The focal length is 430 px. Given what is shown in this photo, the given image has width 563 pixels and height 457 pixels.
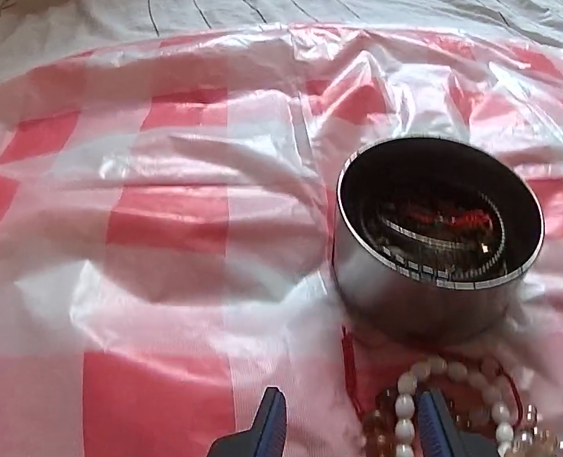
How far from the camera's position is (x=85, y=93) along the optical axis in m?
0.301

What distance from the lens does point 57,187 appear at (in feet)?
0.695

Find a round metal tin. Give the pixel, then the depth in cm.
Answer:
(408, 305), 17.1 cm

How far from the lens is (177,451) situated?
131mm

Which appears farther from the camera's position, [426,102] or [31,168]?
[426,102]

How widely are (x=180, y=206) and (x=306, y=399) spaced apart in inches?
4.29

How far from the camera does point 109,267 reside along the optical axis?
179 millimetres

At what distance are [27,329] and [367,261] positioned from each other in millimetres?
143

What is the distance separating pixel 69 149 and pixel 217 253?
0.468 ft

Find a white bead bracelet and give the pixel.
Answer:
(405, 438)

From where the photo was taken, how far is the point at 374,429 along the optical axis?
154mm

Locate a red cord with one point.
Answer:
(349, 368)

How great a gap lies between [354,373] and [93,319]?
112 millimetres

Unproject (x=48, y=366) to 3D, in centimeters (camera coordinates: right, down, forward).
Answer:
(-9.2, 4.8, 14.4)

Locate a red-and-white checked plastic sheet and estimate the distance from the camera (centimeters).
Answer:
(71,290), 16.7 centimeters

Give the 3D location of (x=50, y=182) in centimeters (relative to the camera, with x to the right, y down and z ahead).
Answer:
(-13.0, -2.9, 21.8)

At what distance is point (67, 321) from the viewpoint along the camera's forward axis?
15.7cm

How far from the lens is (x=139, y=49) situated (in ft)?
1.056

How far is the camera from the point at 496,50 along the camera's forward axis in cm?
38.2

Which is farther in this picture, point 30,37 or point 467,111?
point 30,37
